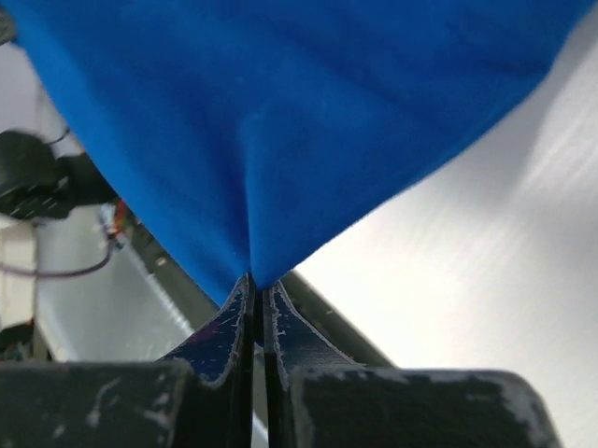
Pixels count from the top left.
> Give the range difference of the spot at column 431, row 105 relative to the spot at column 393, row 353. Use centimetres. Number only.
-9.9
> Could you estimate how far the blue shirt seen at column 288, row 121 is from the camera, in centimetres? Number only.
16.4
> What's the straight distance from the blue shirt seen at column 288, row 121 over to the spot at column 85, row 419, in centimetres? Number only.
14.7
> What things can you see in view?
A blue cloth, a pale flat surface, your black gripper, and some dark equipment with a cable in the background.
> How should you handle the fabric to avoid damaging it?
Lift it gently, without yanking.
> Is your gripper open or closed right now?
Closed, pinching something.
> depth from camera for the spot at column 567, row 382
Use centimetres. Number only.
20.9
